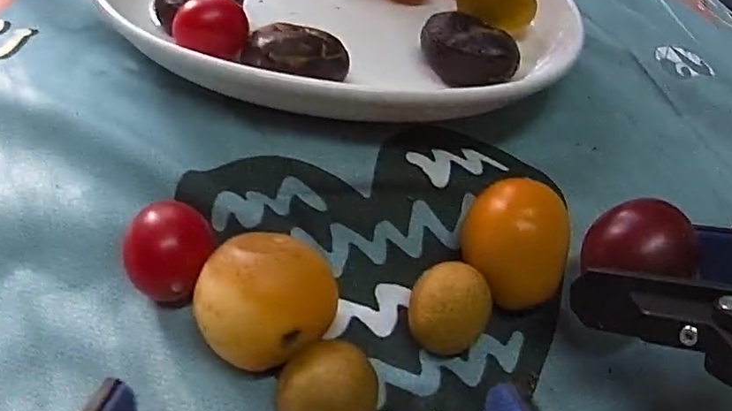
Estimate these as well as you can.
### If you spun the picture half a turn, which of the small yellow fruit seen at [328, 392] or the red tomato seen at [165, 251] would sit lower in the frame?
the red tomato

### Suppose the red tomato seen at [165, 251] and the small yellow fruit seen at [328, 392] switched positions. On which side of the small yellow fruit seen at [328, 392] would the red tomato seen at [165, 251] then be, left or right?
right

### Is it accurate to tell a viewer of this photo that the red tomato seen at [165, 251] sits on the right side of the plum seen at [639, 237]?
no

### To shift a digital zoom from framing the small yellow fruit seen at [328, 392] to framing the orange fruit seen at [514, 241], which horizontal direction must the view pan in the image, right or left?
right

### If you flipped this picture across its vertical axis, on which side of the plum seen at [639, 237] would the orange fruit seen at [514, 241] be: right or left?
right

